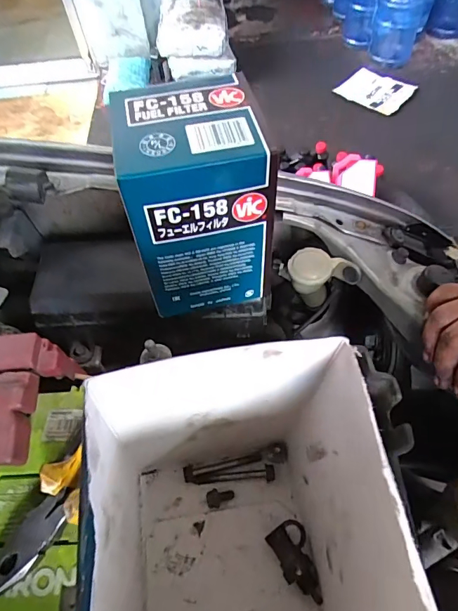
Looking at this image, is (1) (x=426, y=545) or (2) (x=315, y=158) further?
(2) (x=315, y=158)

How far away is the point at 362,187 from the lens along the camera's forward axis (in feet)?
5.445

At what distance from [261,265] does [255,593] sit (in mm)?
227

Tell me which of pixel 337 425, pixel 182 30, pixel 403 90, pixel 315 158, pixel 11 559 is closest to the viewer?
pixel 337 425

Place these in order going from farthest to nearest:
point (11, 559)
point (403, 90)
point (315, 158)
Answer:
point (403, 90) > point (315, 158) > point (11, 559)

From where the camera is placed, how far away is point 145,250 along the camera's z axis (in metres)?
0.296

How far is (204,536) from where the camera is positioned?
27.0cm

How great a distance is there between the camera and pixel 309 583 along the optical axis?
0.247 meters

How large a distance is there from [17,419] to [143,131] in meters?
0.220

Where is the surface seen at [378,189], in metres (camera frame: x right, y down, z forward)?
(0.617, -0.477, 1.701)

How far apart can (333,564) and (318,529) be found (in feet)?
0.073

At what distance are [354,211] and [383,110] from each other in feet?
7.117

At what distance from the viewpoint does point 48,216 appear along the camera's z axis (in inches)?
18.29

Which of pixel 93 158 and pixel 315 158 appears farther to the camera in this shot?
pixel 315 158

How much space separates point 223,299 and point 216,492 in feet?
0.517

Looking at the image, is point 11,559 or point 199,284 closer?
point 11,559

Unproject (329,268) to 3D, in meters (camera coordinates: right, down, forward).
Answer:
(0.097, -0.036, 0.400)

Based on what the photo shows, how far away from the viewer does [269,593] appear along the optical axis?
25.6cm

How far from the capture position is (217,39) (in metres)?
2.141

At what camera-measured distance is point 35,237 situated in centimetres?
46.8

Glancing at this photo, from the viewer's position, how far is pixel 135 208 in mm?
264

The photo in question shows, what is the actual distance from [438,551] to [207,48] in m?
2.343

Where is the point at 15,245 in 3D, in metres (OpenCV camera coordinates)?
(-0.219, -0.062, 0.424)
